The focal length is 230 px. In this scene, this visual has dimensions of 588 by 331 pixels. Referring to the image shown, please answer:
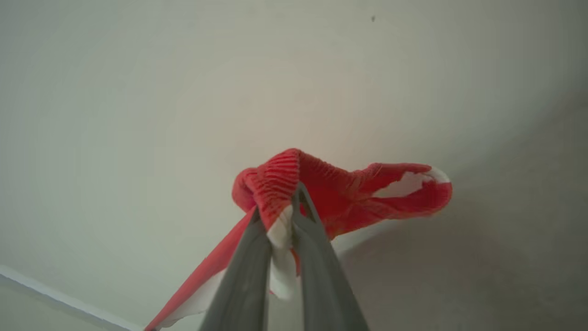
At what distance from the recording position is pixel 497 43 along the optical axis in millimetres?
242

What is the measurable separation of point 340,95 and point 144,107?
32.9cm

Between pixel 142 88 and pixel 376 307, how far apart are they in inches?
17.92

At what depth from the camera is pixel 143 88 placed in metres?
0.36

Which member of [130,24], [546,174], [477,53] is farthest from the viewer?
[130,24]

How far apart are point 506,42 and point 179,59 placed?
0.41 meters

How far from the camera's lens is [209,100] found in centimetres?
36.2

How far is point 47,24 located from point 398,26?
50.7 cm

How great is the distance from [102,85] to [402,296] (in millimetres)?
530

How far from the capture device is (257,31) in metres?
0.29

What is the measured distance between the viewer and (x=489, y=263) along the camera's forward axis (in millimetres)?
170

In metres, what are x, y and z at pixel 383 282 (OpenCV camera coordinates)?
(0.094, 0.104, 0.236)

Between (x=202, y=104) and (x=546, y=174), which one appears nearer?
(x=546, y=174)

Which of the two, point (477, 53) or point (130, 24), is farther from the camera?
point (130, 24)

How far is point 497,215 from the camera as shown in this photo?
0.18m

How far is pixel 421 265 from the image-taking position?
8.46 inches

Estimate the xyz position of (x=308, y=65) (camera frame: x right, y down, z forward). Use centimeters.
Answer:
(1.9, -15.7, 30.0)

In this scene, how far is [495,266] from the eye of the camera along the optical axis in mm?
167

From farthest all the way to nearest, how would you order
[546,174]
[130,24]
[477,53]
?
[130,24]
[477,53]
[546,174]

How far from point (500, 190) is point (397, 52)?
19.0cm

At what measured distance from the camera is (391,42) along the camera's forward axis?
10.44 inches

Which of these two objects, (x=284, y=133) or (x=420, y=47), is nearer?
(x=420, y=47)

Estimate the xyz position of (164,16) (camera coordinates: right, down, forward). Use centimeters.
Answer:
(-17.4, -22.4, 29.4)
